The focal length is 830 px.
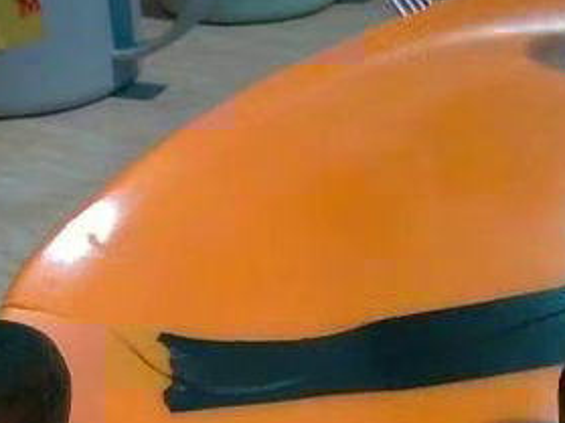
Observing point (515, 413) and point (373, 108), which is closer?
point (515, 413)

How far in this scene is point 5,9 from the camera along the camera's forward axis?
0.769 feet

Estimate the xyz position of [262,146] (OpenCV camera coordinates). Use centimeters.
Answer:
(-0.4, -1.3, 17.6)

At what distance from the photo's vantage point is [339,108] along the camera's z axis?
0.190 m

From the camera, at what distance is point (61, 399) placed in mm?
94

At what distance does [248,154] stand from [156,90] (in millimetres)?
101

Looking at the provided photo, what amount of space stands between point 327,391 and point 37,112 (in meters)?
0.165

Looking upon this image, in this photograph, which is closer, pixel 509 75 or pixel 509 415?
pixel 509 415

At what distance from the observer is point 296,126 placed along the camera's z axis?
0.184 m

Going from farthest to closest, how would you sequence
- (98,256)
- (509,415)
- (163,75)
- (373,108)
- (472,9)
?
(163,75) > (472,9) > (373,108) > (98,256) > (509,415)

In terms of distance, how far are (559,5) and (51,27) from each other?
0.139 meters

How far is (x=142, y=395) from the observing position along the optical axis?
0.115 m

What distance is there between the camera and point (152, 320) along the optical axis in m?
0.130

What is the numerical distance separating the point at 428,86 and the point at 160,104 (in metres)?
0.091

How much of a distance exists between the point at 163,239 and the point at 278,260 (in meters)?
0.021

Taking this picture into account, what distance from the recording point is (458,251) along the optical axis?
0.487 feet

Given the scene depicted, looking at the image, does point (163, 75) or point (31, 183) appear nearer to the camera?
point (31, 183)

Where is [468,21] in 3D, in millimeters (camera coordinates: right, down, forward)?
(47, -48, 216)

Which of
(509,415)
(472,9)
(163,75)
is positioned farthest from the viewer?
(163,75)

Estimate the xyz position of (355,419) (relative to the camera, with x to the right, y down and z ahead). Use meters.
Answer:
(0.010, 0.029, 0.113)

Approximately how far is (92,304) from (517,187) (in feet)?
0.283

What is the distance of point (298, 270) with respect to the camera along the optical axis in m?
0.145

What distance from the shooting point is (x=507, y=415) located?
0.370ft
